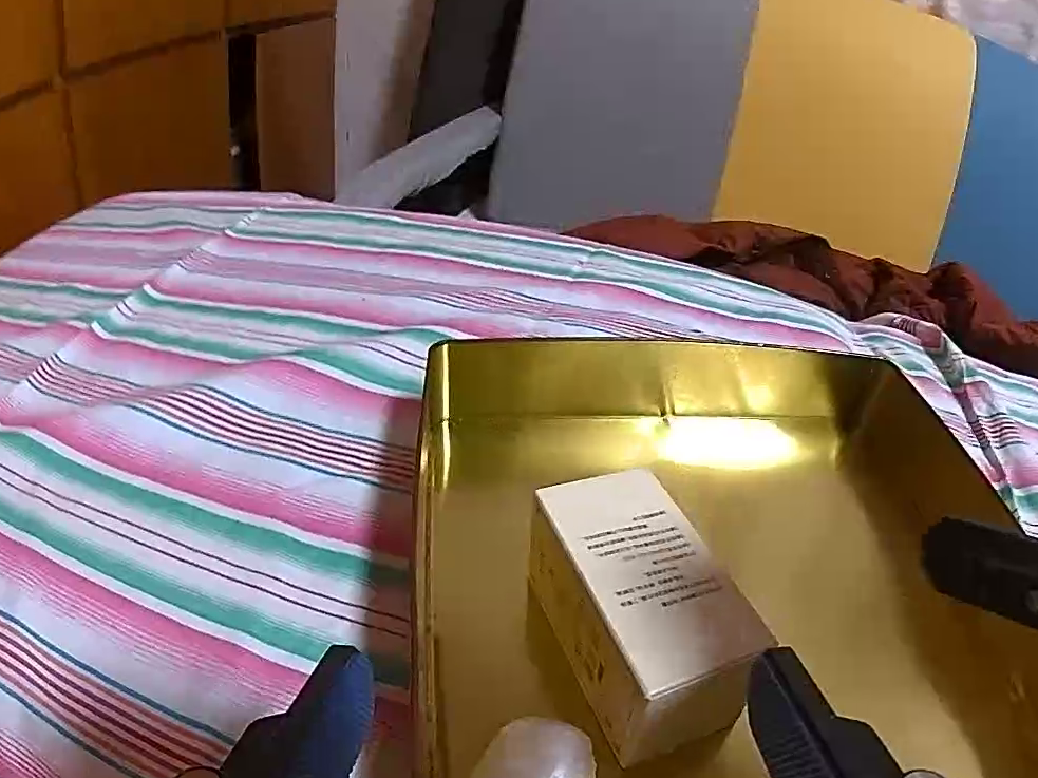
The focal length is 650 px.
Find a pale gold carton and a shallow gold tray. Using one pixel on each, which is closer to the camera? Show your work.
Pale gold carton: pixel (641, 617), depth ≈ 20.1 cm
Shallow gold tray: pixel (922, 479), depth ≈ 32.5 cm
Depths: 20.1 < 32.5
Answer: pale gold carton
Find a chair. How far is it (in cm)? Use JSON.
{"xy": [741, 98], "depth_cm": 85.8}
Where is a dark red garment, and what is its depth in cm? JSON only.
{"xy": [870, 279], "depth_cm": 85.9}
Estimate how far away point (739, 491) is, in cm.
33.3
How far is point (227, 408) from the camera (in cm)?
34.0
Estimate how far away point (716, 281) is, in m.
0.514
